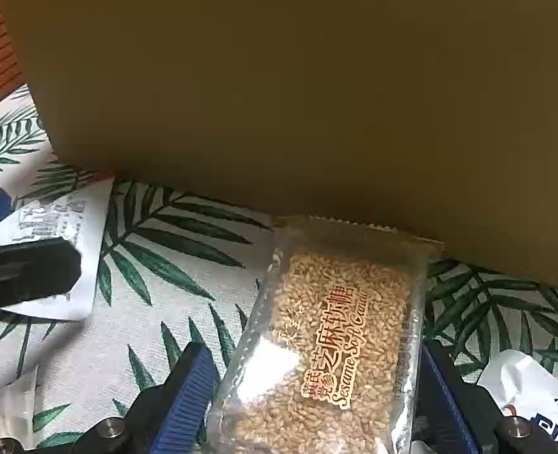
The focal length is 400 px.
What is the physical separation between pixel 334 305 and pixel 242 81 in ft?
0.258

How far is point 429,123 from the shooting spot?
0.358 feet

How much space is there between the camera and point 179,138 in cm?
16.0

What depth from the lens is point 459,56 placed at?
3.55 inches

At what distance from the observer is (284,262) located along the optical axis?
0.426 feet

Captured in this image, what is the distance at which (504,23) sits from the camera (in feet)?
0.255

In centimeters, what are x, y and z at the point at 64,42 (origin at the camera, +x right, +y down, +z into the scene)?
(-9.8, -8.3, 14.4)

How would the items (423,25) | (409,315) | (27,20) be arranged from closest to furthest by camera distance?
(423,25) < (409,315) < (27,20)

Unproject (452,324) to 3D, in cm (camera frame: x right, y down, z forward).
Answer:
(6.1, 3.4, 12.7)

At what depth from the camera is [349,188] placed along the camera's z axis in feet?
0.467

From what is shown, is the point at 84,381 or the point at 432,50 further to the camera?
the point at 84,381

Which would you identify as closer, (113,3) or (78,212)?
(113,3)

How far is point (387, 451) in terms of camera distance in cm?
8.3

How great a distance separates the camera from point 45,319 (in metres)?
0.141

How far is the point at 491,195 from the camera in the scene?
0.383 feet

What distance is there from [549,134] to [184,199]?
0.155 metres

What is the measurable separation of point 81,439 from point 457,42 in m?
0.131

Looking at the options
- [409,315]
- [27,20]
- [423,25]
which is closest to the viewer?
[423,25]

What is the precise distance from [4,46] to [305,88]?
831 mm

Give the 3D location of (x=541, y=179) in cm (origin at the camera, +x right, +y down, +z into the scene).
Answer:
(8.1, -1.6, 10.3)

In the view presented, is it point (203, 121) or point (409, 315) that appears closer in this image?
point (409, 315)

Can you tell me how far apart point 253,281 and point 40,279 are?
0.078 m

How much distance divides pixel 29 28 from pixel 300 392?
0.644ft
